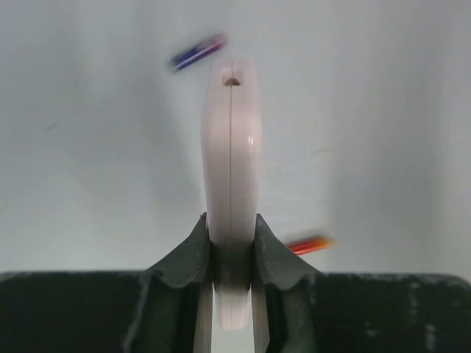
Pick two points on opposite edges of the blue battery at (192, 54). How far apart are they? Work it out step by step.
Real span ≈ 5.0 cm
Opposite edges: (171, 65), (226, 37)
Span in the image = √((226 - 171)² + (65 - 37)²) = 62 px
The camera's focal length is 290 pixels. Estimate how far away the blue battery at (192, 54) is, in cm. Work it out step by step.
Depth = focal length · real span / span in the image = 290 · 5.0 / 62 = 23.4 cm
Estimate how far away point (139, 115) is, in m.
0.228
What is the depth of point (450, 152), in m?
0.298
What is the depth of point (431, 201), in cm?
30.1
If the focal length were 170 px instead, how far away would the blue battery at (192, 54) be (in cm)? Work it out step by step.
Depth = focal length · real span / span in the image = 170 · 5.0 / 62 = 13.7 cm
